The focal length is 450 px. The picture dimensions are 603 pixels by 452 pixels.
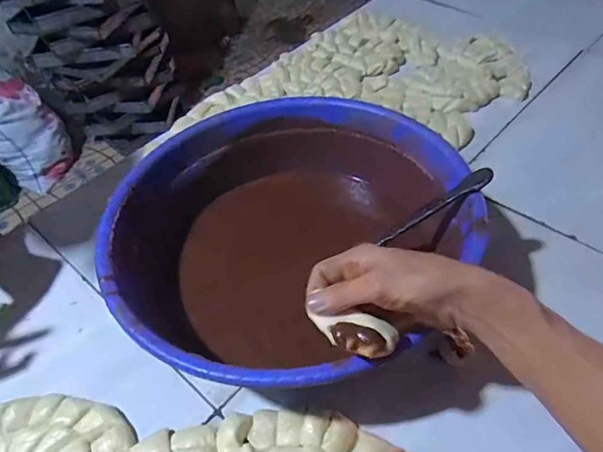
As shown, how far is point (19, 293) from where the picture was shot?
26.32 inches

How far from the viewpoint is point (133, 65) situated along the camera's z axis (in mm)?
2201

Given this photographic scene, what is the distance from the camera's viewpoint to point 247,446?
46.5 centimetres

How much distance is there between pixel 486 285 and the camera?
321mm

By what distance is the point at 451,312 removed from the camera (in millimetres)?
332

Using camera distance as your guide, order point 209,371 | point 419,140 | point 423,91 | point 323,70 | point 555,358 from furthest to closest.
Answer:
point 323,70, point 423,91, point 419,140, point 209,371, point 555,358

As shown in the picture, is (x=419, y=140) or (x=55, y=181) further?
(x=55, y=181)

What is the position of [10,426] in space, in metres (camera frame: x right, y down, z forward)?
(-0.330, 0.230, 0.509)

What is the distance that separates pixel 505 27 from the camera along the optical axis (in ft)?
4.80

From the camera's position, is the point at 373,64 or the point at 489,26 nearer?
the point at 373,64

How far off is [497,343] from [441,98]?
609 mm

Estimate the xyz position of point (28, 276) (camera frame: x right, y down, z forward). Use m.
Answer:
(-0.407, 0.078, 0.689)

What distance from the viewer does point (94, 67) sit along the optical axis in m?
2.14

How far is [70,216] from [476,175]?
64.4 centimetres

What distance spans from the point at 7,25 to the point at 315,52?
197.2 centimetres

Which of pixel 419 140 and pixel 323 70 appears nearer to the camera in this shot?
pixel 419 140

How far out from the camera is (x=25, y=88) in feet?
7.43

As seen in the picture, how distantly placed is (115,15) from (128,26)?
0.08 meters

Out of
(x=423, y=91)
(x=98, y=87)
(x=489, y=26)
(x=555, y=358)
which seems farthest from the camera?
(x=98, y=87)

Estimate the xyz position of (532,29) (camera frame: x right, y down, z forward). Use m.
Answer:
(0.702, -0.588, 1.400)

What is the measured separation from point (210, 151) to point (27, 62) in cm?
227.9

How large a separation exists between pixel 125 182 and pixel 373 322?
0.37 meters

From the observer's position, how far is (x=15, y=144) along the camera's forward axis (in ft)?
7.17
